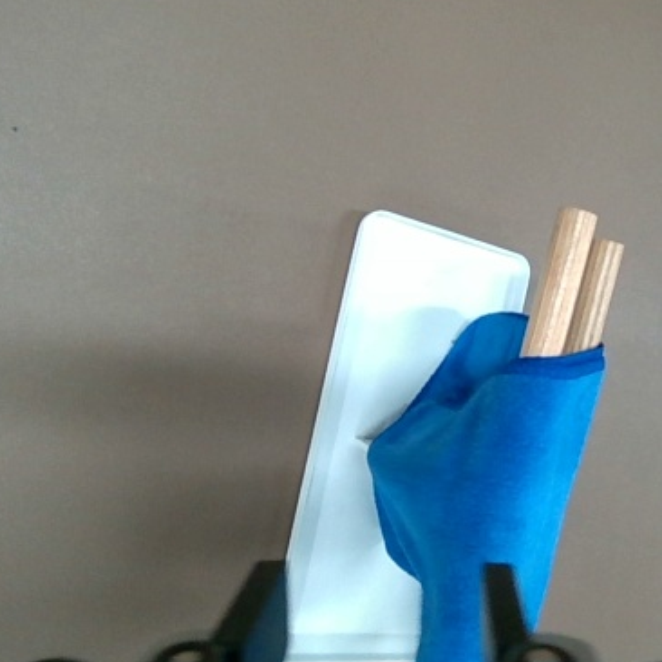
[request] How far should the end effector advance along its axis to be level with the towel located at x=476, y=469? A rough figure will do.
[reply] Projected onto the approach axis, the distance from the fingertips to the towel located at x=476, y=469 comes to 0.11m.
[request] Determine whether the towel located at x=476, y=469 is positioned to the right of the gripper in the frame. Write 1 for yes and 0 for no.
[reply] 1
